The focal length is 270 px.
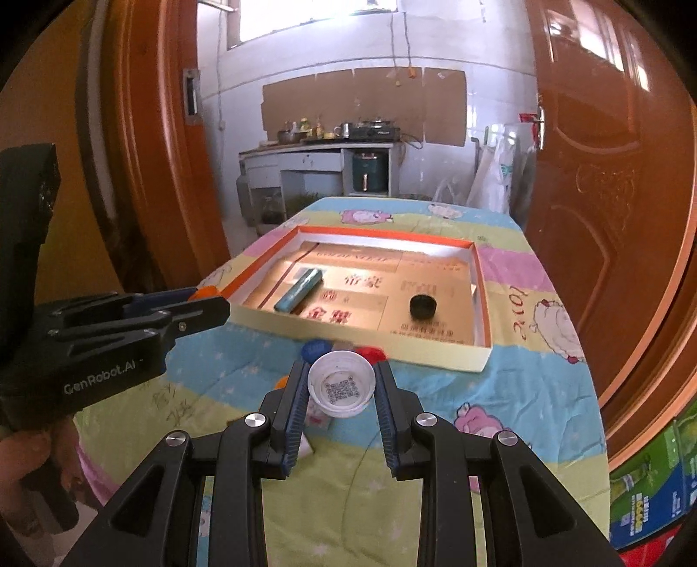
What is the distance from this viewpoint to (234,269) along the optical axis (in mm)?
402

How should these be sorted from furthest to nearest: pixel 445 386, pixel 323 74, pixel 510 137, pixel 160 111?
pixel 323 74 → pixel 510 137 → pixel 160 111 → pixel 445 386

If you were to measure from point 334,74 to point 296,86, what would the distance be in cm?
37.0

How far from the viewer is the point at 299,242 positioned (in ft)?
1.513

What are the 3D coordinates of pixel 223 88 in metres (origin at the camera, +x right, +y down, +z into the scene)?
(-1.252, -2.182, 1.943)

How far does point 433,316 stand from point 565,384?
168 millimetres

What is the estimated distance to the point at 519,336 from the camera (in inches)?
9.99

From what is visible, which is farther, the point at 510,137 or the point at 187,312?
the point at 510,137

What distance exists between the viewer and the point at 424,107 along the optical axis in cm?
163.0

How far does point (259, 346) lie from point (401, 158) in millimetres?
2087

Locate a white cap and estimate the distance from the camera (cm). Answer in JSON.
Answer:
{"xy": [341, 387], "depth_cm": 11.6}

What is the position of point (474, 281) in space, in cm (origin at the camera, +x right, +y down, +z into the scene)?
(16.9, -2.3, 31.9)

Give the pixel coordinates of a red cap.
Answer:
[370, 352]

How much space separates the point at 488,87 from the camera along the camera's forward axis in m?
1.355

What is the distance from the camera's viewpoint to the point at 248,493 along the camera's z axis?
0.049 meters

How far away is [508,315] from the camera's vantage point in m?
0.283

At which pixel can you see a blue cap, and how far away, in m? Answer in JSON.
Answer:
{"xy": [315, 349], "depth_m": 0.247}

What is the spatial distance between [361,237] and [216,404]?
12.88 inches

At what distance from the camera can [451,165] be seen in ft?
5.974

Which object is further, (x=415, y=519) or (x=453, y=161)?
(x=453, y=161)
